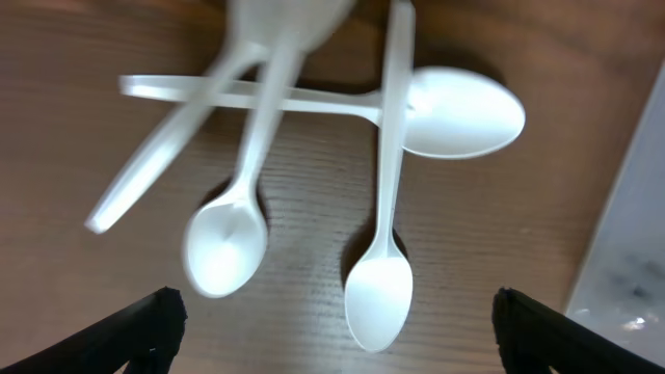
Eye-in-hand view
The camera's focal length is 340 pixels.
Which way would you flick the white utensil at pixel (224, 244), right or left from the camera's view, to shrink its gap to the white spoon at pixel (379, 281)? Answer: right
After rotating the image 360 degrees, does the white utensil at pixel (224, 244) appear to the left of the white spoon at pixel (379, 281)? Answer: yes
